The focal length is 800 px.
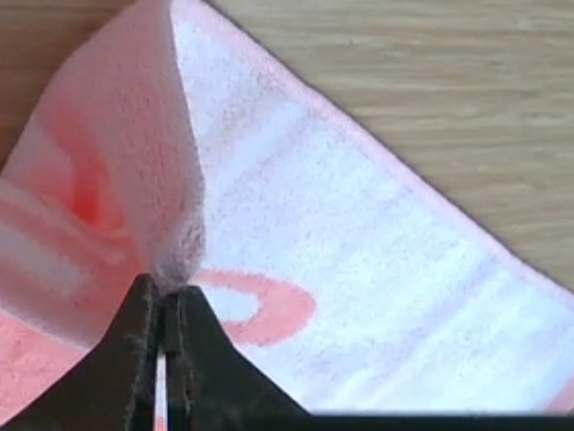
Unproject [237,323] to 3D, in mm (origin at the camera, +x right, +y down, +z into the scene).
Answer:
(-20, 44, 325)

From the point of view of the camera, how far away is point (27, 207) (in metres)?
0.221

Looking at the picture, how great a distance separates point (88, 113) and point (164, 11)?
0.122ft

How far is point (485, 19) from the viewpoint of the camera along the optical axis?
0.912 feet

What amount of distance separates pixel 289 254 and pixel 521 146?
102 millimetres

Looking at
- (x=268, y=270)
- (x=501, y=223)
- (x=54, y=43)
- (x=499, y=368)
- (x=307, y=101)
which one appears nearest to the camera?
(x=54, y=43)

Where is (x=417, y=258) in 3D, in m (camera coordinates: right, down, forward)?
(0.054, 0.018, 0.346)

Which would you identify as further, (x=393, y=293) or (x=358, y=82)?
(x=393, y=293)

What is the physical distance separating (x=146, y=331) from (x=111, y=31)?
130mm

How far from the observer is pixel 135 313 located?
0.387 feet

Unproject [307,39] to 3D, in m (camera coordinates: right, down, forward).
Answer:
(0.006, -0.055, 0.254)

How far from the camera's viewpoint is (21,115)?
22.9cm

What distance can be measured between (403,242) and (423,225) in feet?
0.034

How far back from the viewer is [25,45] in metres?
0.216

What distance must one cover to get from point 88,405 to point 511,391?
0.405 metres

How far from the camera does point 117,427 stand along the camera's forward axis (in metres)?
0.077

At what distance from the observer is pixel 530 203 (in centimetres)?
35.4

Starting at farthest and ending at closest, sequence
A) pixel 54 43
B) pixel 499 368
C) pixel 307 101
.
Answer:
pixel 499 368 → pixel 307 101 → pixel 54 43

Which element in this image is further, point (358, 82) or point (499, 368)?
point (499, 368)

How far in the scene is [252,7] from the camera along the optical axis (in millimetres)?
238

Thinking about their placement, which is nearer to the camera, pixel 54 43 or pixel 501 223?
pixel 54 43

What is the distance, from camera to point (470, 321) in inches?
15.44

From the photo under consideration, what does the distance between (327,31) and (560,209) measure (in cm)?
16.2
